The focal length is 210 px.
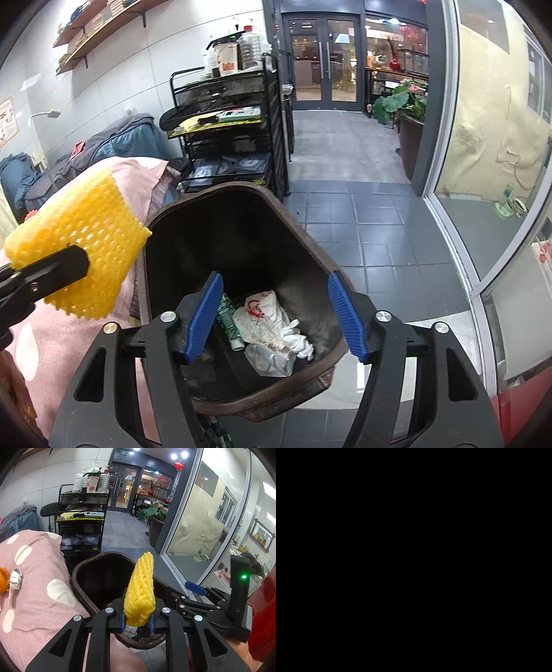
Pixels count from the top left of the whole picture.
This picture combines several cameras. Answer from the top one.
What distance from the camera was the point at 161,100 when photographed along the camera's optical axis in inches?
41.24

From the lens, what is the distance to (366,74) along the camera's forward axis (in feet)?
9.639

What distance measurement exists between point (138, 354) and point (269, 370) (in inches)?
15.36

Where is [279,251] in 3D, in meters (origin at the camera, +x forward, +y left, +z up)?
(0.333, -0.003, -0.044)

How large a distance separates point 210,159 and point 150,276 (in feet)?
2.242

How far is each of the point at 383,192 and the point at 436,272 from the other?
2.379 feet

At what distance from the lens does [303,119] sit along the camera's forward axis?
323.9 centimetres

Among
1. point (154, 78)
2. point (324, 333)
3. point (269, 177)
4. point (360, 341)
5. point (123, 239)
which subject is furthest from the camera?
point (154, 78)

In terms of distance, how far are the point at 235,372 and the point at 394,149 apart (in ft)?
8.759

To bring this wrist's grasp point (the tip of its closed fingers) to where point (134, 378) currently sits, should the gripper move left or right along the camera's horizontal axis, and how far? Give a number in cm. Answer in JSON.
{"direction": "left", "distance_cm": 5.6}

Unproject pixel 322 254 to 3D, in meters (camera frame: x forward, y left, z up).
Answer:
(0.225, -0.048, -0.034)

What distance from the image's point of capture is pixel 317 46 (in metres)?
2.877

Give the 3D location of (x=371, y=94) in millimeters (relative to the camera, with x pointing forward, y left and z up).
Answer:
(3100, -1738, 2364)

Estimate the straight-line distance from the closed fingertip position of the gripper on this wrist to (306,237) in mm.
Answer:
123

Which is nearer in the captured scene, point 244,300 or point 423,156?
point 244,300

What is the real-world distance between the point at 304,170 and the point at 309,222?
2.751 feet

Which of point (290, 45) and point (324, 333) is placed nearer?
point (324, 333)

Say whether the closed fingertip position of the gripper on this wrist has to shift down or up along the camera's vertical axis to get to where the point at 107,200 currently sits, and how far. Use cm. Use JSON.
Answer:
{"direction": "up", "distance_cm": 4.9}

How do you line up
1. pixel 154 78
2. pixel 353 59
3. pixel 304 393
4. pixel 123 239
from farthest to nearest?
pixel 353 59 → pixel 154 78 → pixel 304 393 → pixel 123 239

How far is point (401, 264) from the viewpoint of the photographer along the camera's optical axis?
923 mm

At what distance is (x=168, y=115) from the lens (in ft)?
3.126

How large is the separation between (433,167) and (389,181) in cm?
59.7

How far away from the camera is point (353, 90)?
10.921ft

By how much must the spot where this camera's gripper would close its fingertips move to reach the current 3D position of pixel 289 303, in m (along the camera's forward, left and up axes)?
(0.279, -0.024, -0.126)

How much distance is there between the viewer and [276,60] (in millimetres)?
688

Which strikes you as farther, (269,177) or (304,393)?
(269,177)

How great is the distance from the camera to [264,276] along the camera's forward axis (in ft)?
1.519
